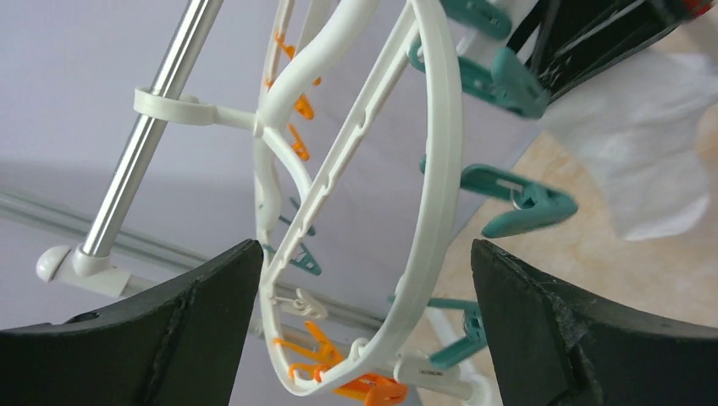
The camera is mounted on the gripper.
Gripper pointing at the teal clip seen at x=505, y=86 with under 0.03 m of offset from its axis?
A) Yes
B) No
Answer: B)
